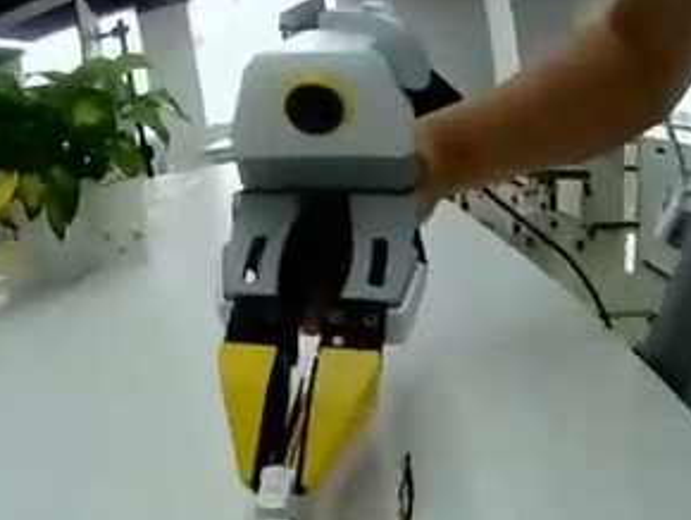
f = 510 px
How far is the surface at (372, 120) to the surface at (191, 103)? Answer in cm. Close to 536.2 centimetres.
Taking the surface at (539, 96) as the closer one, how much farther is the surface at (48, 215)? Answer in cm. It's 22.8 centimetres farther away.
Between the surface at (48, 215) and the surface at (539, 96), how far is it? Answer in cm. ~52.9 centimetres
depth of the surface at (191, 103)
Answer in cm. The surface at (191, 103) sits about 503.8 centimetres away.
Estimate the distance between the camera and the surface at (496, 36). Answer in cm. About 464.5 centimetres.
